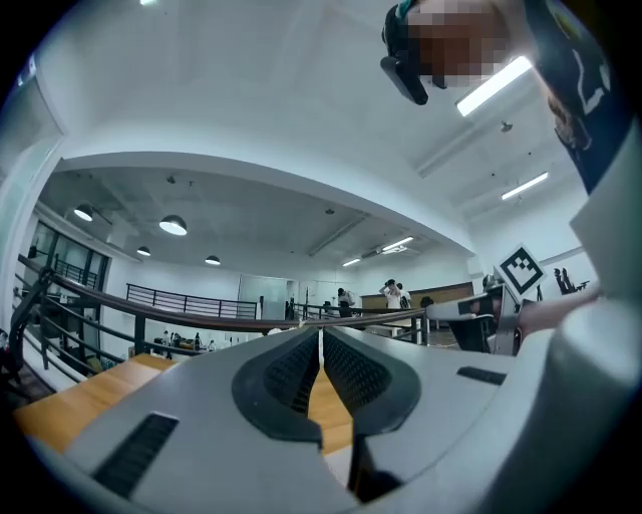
Prompt: Give the 3D distance separating the point at [246, 123] and the point at [326, 264]. Give it in m. Tell me briefly.
Response: About 6.7 metres.

Prompt: Tell me the distance between the point at [393, 168] and the point at [265, 206]. Give it in m. Answer in a sentence.
Response: That's roughly 3.3 metres.

Prompt: camera distance: the point at [326, 264] less than the point at [414, 126]? Yes or no?
Response: no

Prompt: Give me the depth of the point at [336, 275]. Give it in m. Tell me briefly.
Response: About 7.5 metres.

Prompt: Determine the distance from the point at [414, 126] to the point at [263, 163]. Give it in m. Tell me briefly.
Response: 2.7 metres

Prompt: Which is the more faraway one, the point at [393, 168] or the point at [246, 123]? Tell me briefly.
Response: Looks like the point at [393, 168].

Prompt: Range to the point at [265, 206]? Give it in m. Answer in a sentence.
Response: Its depth is about 4.0 metres.

